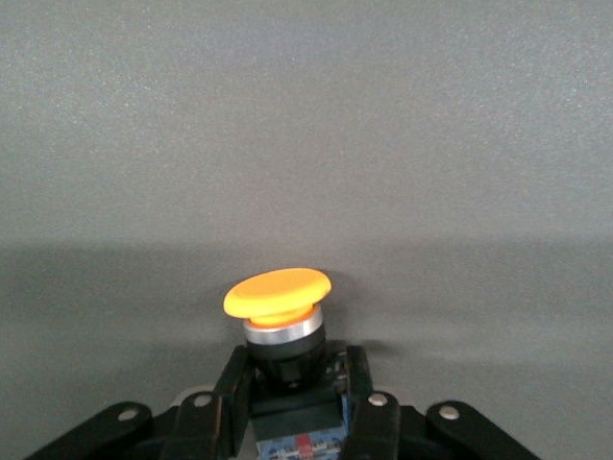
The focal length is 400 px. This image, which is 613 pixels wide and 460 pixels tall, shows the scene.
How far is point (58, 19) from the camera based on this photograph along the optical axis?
0.522ft

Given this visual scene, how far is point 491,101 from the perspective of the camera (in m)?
0.154

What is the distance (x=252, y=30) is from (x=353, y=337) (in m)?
0.129

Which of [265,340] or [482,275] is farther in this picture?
[482,275]

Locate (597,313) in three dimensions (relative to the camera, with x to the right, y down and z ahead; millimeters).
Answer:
(120, 34, 161)

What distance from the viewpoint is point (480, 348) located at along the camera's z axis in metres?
0.166

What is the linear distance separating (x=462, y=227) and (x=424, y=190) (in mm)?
22

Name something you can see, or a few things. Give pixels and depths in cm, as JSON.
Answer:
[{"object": "yellow-capped button", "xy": [278, 294], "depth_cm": 14.3}]

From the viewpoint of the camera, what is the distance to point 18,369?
0.178 meters

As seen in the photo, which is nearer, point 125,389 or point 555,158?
point 555,158

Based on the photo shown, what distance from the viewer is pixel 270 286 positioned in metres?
0.152

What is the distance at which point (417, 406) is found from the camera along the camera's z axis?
0.170 meters

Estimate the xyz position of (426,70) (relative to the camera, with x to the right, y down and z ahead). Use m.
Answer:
(0.046, -0.061, 0.154)

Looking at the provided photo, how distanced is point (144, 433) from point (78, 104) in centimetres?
12.7

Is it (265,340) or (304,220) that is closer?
(265,340)

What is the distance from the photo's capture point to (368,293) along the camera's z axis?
0.542ft

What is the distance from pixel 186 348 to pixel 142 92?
10.7 centimetres

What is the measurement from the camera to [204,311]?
17.0 centimetres
